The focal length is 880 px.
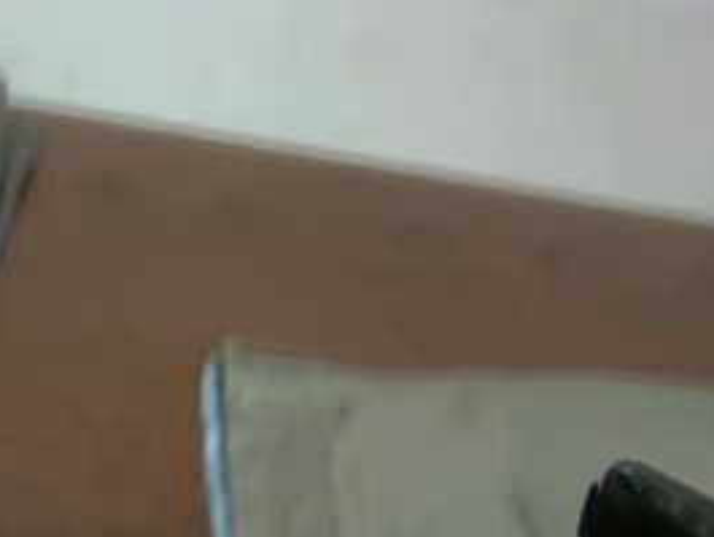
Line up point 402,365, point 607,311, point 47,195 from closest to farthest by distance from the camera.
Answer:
point 402,365 → point 47,195 → point 607,311

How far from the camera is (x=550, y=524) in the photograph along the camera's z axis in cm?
38.6

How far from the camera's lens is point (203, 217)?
1.695ft

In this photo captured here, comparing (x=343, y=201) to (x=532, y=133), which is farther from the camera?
(x=532, y=133)

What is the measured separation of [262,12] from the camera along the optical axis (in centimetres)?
57.0

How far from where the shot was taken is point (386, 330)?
47.2 cm

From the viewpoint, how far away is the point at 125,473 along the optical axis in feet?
1.099

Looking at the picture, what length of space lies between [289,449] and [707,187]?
44.6 centimetres

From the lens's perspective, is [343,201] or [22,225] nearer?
[22,225]

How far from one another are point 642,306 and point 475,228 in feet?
0.357

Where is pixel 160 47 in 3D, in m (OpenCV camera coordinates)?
(-0.132, -0.149, 0.571)

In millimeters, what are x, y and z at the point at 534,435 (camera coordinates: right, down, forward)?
(78, 76, 433)

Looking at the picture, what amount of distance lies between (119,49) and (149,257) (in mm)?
180

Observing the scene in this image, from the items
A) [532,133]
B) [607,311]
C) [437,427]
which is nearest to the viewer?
[437,427]

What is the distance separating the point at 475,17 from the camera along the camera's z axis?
0.596 meters

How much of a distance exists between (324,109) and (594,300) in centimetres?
21.2

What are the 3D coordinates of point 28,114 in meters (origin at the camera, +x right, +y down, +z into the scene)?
(-0.226, -0.106, 0.571)

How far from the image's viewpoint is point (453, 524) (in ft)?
1.212

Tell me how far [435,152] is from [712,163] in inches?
7.84

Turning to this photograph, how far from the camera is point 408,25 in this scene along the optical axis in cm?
59.1

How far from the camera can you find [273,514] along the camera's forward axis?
34.2cm

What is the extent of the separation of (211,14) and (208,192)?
0.401 feet
